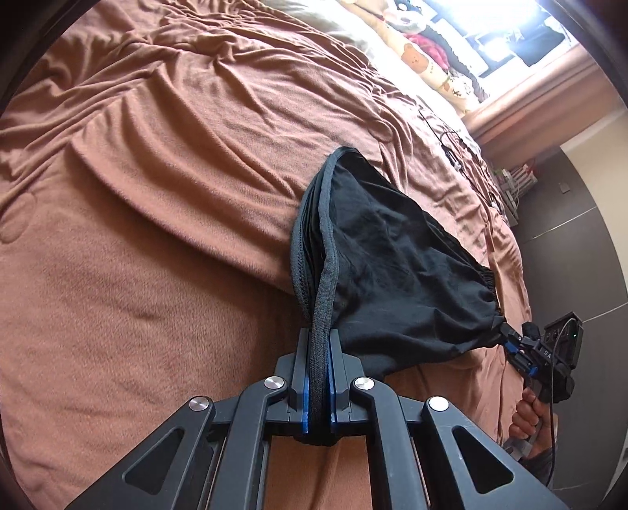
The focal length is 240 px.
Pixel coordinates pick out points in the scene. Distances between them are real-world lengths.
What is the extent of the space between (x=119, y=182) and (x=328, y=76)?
39.9cm

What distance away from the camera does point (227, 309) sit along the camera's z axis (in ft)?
0.516

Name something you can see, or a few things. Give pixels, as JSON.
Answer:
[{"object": "thin black cable", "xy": [446, 150]}]

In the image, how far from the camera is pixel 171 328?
132mm

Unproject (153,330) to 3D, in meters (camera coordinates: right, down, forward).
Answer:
(-0.103, 0.046, 0.125)

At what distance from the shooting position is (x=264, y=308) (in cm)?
17.2

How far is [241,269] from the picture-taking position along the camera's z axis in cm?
17.2

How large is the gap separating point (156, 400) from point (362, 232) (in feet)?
0.660

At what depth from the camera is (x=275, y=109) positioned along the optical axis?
0.918ft

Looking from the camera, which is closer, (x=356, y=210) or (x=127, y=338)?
(x=127, y=338)

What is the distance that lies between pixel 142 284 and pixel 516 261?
86.9 centimetres

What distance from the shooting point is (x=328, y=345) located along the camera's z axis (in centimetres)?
9.9

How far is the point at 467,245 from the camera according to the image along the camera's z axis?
1.409 feet

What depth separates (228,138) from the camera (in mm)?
215

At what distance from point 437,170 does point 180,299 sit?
0.510 metres

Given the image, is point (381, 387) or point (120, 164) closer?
point (381, 387)

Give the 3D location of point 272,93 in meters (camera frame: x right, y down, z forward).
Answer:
(-0.058, -0.231, 0.287)

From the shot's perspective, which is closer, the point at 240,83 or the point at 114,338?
the point at 114,338
